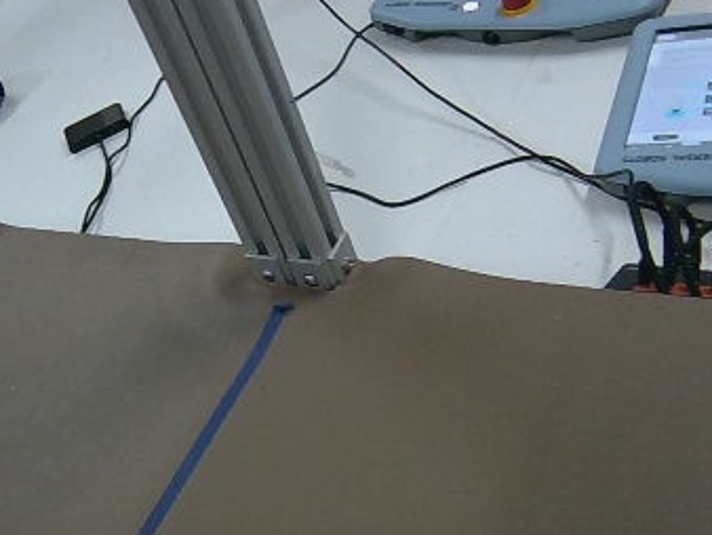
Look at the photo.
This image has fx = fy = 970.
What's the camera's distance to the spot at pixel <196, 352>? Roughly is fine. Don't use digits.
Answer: Twenty-five inches
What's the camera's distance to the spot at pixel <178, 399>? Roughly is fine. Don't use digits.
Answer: Twenty-four inches
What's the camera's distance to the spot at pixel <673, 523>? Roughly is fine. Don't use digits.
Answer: Eighteen inches
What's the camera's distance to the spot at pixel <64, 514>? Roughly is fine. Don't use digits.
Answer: Twenty-two inches
